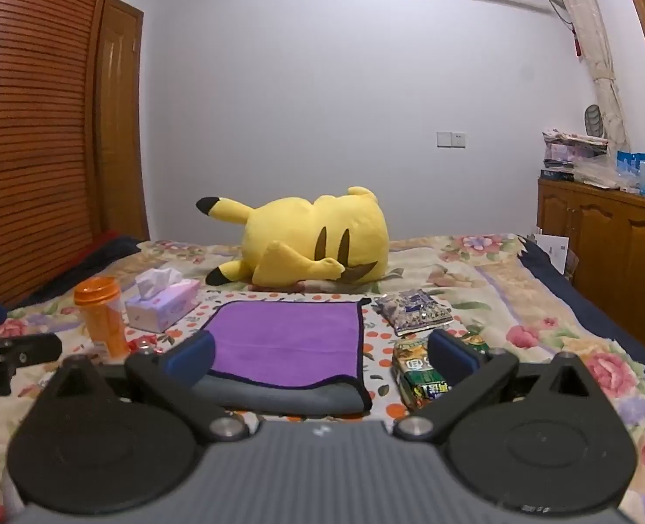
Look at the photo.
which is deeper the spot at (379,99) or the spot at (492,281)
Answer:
The spot at (379,99)
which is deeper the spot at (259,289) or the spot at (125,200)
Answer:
The spot at (125,200)
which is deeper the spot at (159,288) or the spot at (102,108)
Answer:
The spot at (102,108)
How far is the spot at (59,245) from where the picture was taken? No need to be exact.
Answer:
31 inches
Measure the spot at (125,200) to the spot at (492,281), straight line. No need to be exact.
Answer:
81 inches
